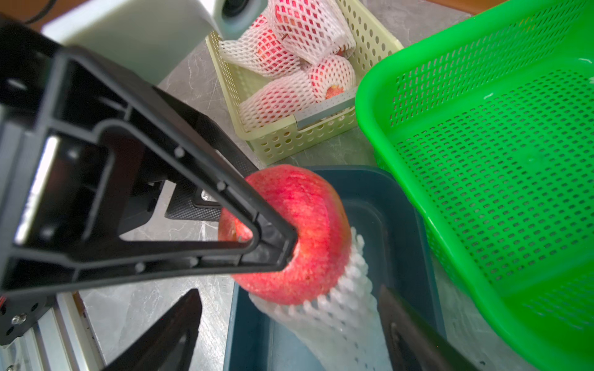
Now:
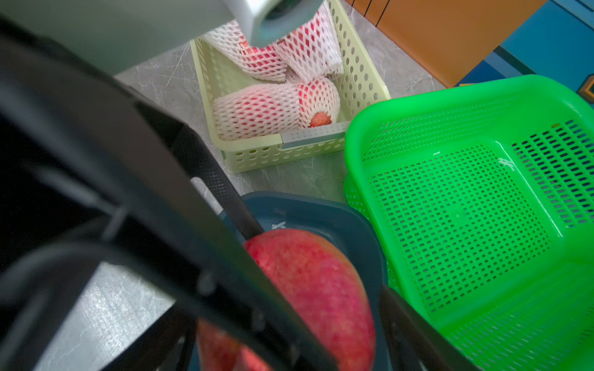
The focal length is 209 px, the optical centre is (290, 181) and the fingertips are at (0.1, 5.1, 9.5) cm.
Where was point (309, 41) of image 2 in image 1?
[308, 26]
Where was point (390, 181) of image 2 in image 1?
[430, 139]
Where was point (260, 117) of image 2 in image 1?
[277, 107]
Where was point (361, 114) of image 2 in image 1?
[369, 73]
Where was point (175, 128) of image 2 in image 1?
[194, 115]
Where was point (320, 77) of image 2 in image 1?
[329, 56]
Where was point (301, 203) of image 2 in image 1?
[324, 173]
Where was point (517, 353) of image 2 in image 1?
out of view
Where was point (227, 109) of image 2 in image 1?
[249, 109]
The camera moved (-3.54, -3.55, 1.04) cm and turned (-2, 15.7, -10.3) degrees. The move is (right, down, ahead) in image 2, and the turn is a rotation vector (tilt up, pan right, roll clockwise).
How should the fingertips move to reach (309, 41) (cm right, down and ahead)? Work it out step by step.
Match in image 1: (308, 26)
Lens distortion: small
Without the rotation = (308, 26) rotated by (2, -15.7, 10.3) degrees = (279, 16)
Disparity in x = 279 - 309 = -30 px
Pixels from centre = 279 - 290 = -11 px
Depth = (focal length * move right - pixels from centre * move ahead) / disparity = (209 * (-3.54) - (-11) * 1.04) / (-30) = (-739.86 - (-11.44)) / (-30) = -728.42 / (-30) = 24.3 cm
Right of the camera ~ 2.2 cm
Down from the camera ~ -15.2 cm
Offset = (right, down, depth) - fingertips = (2.2, -15.2, 24.3) - (0.1, 5.1, 9.5) = (2.1, -20.3, 14.8) cm
Would closing now pinch that exact spot? no
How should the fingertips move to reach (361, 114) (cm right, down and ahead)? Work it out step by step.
Match in image 1: (369, 73)
Lens distortion: small
Without the rotation = (369, 73) rotated by (2, -15.7, 10.3) degrees = (327, 82)
Disparity in x = 327 - 361 = -34 px
Pixels from centre = 327 - 290 = 37 px
Depth = (focal length * move right - pixels from centre * move ahead) / disparity = (209 * (-3.54) - 37 * 1.04) / (-34) = (-739.86 - 38.48) / (-34) = -778.34 / (-34) = 22.9 cm
Right of the camera ~ 7.8 cm
Down from the camera ~ -6.9 cm
Offset = (right, down, depth) - fingertips = (7.8, -6.9, 22.9) - (0.1, 5.1, 9.5) = (7.7, -12.0, 13.4) cm
Would closing now pinch that exact spot? no
